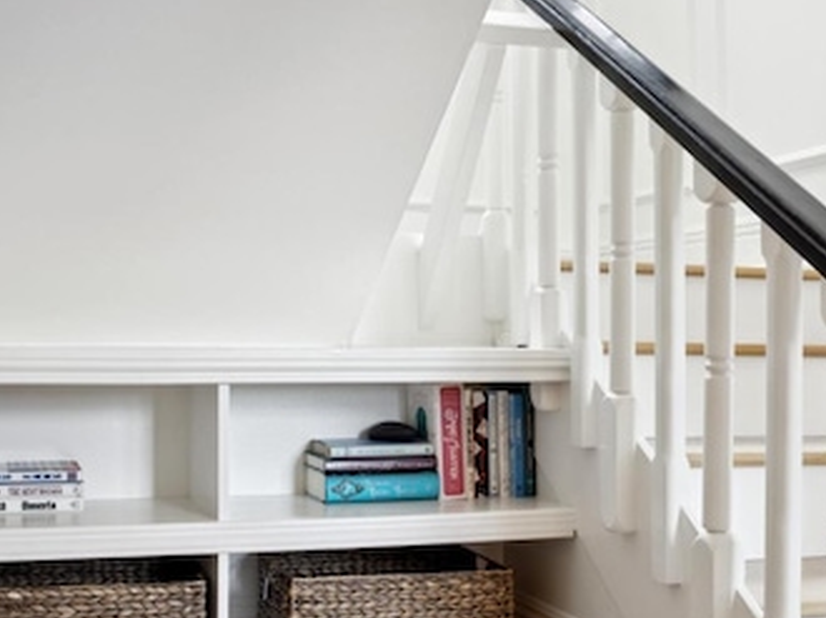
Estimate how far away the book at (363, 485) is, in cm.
189.7
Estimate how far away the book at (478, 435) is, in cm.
191.9
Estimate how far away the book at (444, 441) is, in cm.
191.2
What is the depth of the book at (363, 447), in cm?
191.3
